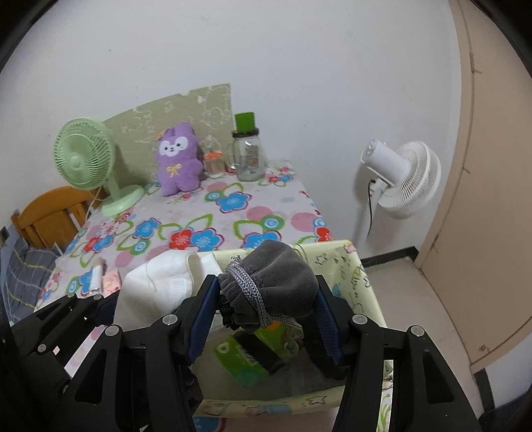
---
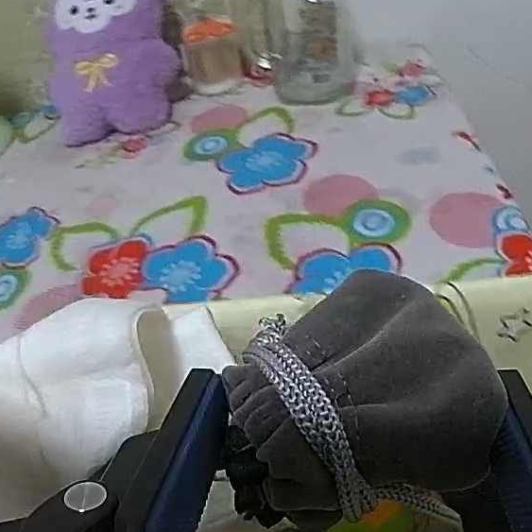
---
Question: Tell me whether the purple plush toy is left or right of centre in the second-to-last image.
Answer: left

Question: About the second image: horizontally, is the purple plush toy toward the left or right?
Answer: left

